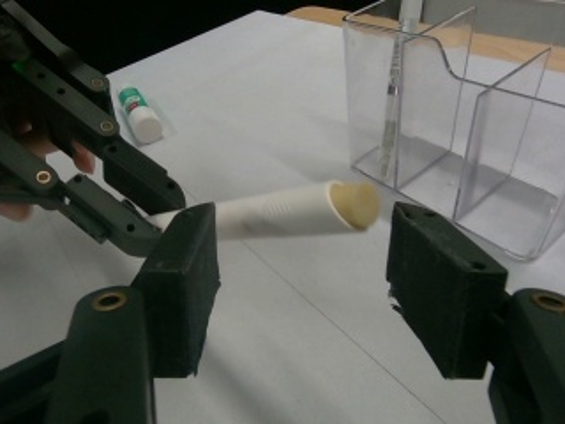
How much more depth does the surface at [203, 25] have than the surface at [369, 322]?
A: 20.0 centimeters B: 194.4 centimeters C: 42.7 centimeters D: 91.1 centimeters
D
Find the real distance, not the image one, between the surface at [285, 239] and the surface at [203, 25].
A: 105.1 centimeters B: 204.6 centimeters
A
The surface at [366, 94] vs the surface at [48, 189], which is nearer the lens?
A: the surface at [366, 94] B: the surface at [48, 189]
B
